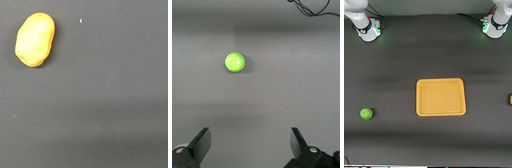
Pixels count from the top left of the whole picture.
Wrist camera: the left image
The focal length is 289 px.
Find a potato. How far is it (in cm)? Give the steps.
Position in the image: (33, 40)
Opposite edges: (29, 66), (40, 13)
Apparent span = sqrt((40 - 29)**2 + (66 - 13)**2) = 54 px
Physical span ~ 9.4 cm
Distance = focal length * physical span / apparent span = 289 * 9.4 / 54 = 50.3 cm
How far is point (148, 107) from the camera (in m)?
0.549
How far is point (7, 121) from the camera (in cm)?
57.2
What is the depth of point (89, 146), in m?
0.573
